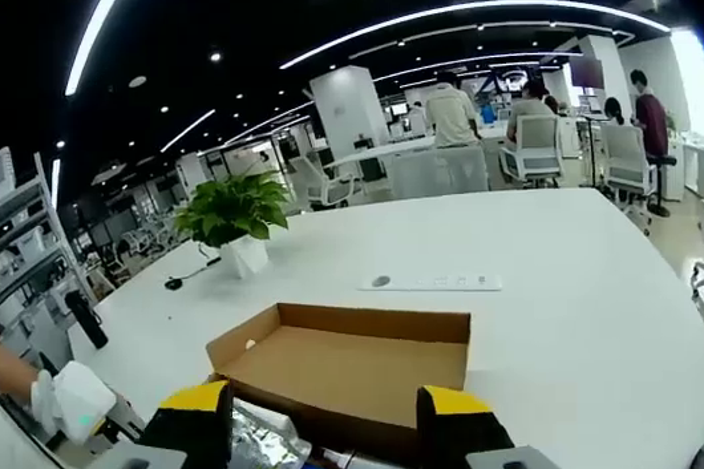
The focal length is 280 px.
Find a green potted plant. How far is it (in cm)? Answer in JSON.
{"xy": [230, 214], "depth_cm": 75.8}
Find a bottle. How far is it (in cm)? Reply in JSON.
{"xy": [353, 464], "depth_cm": 22.7}
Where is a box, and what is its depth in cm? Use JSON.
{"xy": [344, 371], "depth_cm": 30.1}
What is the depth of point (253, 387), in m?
0.295
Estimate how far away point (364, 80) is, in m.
4.665
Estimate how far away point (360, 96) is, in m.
4.657
